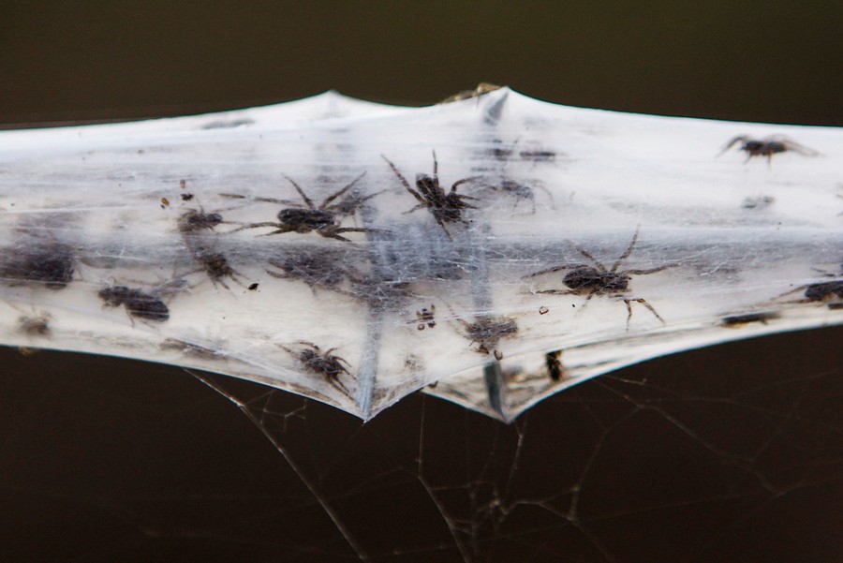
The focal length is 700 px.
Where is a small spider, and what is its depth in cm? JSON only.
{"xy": [315, 214], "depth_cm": 8.2}
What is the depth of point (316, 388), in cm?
9.1
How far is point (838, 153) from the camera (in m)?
0.088
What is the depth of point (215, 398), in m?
0.103
